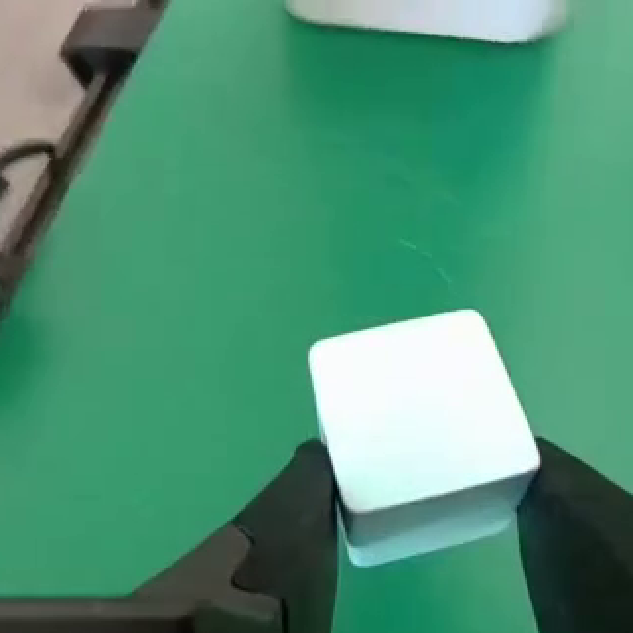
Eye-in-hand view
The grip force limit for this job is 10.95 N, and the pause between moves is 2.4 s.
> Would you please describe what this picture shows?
A dark gripper holds a white, rounded-edged block over a green surface, with another white object partly visible at the top edge and dark equipment at the upper left.
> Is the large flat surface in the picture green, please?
Yes, the large flat surface is green.
> For my lab report, what is the width of the thing located at (424, 426), in millimeters? Reply in plain English.
The estimated width of the thing located at (424, 426) is 29 millimetres.
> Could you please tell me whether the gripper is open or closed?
Partly open, around an object
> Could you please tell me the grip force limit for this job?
The grip force limit is 10.95 N.
